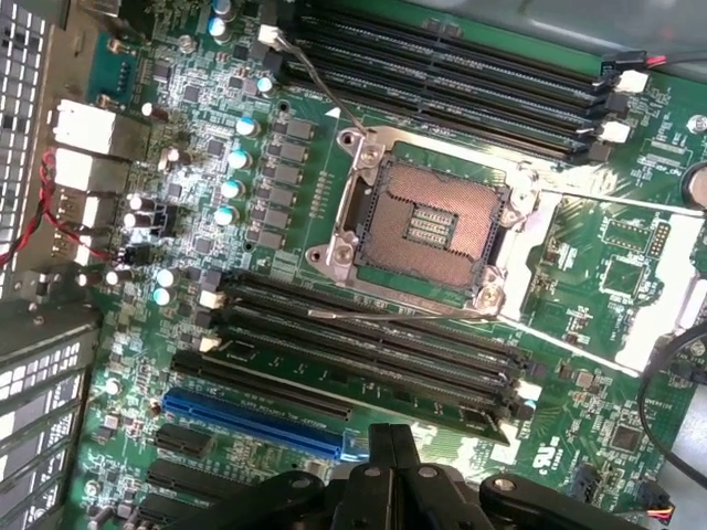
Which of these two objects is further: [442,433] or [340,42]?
[442,433]

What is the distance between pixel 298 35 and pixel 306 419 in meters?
0.181

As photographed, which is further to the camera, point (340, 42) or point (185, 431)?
point (185, 431)

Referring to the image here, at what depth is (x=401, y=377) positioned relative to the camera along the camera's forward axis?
0.212 metres

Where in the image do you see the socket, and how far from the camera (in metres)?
(424,221), 0.202 metres

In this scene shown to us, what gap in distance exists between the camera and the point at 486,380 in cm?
20.9

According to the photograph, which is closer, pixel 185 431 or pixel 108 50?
pixel 108 50

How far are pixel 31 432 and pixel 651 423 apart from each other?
0.288m

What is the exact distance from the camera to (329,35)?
19.1cm

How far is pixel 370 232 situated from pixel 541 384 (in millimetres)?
104

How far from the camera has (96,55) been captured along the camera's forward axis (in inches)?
7.44

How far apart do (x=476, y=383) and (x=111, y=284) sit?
186mm

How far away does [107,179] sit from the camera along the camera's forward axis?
0.634ft

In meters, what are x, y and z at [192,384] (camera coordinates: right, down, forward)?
(-0.081, 0.058, 0.220)

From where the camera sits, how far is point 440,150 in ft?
0.651

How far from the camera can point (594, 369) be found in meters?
0.207

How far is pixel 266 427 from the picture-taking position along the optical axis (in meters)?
0.209

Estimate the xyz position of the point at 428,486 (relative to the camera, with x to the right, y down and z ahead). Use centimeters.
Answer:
(1.7, 4.9, 9.9)

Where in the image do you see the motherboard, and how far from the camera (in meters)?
(574,276), 0.202 meters
